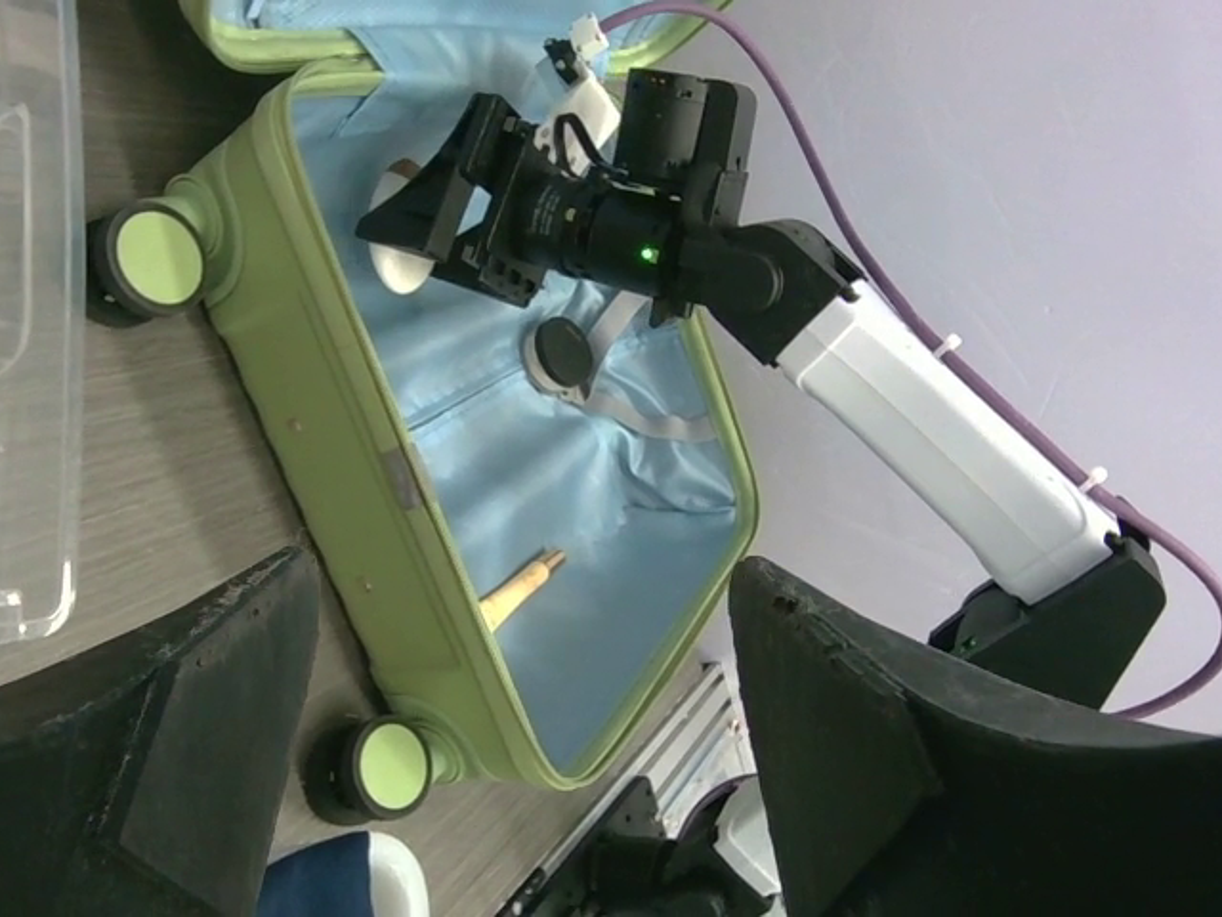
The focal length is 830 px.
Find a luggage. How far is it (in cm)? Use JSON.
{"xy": [459, 476], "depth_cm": 60.2}
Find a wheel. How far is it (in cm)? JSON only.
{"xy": [369, 768], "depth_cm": 44.0}
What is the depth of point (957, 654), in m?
0.42
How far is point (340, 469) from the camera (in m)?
0.44
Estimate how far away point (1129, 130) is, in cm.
61.1
